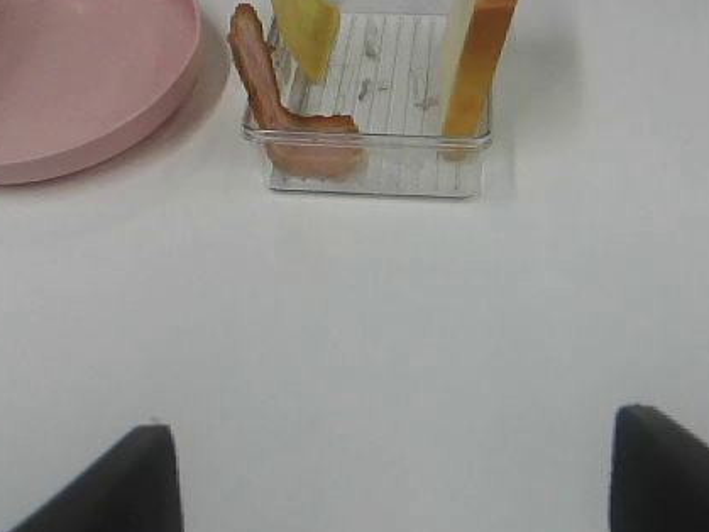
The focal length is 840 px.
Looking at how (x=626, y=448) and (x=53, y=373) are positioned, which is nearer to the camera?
(x=626, y=448)

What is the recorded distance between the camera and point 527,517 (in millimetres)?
356

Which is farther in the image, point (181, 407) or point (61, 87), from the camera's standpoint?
point (61, 87)

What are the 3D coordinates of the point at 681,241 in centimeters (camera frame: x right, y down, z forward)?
(17.3, -1.3, 44.4)

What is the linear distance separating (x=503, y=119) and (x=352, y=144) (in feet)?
0.369

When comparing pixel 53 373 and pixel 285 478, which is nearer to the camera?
pixel 285 478

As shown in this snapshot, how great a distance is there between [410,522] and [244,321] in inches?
5.19

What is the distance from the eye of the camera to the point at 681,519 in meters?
0.096

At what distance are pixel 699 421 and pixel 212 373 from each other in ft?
0.742

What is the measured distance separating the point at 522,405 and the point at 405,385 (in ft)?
0.180

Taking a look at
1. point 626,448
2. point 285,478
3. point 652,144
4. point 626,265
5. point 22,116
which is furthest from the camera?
point 22,116

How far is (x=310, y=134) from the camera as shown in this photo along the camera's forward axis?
44.6 centimetres

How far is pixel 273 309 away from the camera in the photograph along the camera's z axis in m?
0.430

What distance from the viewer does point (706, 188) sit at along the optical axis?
0.465 m

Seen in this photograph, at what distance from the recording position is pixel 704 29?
0.553m

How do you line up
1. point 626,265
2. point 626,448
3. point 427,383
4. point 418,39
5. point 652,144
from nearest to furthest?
point 626,448 < point 427,383 < point 626,265 < point 652,144 < point 418,39

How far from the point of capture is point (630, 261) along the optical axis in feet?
1.433

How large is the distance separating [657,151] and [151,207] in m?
0.291

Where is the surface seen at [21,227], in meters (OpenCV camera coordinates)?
(-0.183, -0.021, 0.474)

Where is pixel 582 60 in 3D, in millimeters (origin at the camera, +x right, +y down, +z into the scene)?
(147, -132, 540)

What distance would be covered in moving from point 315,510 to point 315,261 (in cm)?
13.6

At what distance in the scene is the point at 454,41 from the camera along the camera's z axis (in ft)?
1.523

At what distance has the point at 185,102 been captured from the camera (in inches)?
21.01
